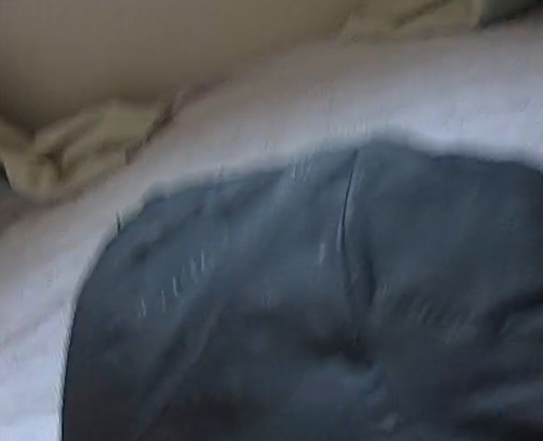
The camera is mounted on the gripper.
> Please compare the surface at (480, 263) and the surface at (41, 336) and say which is nearer to the camera.
the surface at (480, 263)
> Please compare the surface at (218, 155) and the surface at (501, 358) and say which is nearer to the camera.
the surface at (501, 358)
> Please compare the surface at (10, 398) and the surface at (398, 17) and say which is nearer to the camera.
the surface at (10, 398)
> What distance separates the surface at (32, 22) from the camera, in mm?
962 mm
